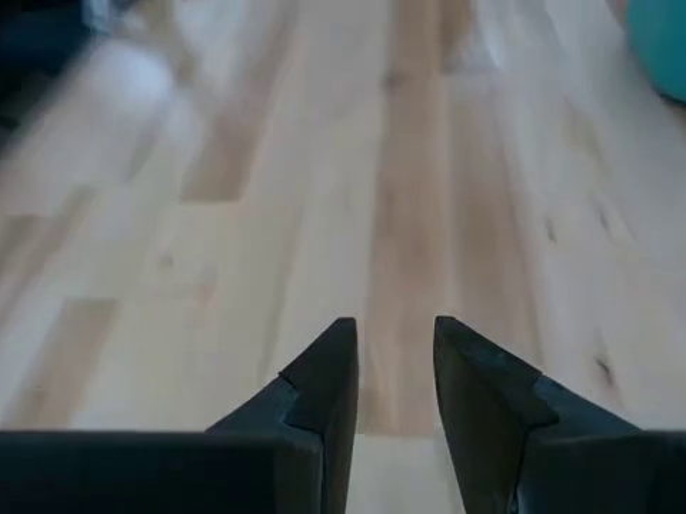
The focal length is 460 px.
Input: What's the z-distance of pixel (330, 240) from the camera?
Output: 26.3 centimetres.
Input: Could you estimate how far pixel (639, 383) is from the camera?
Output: 18.2 centimetres.
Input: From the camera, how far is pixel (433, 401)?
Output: 19.3 centimetres.
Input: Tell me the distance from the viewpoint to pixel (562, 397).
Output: 6.6 centimetres.
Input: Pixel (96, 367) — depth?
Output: 23.6 centimetres.
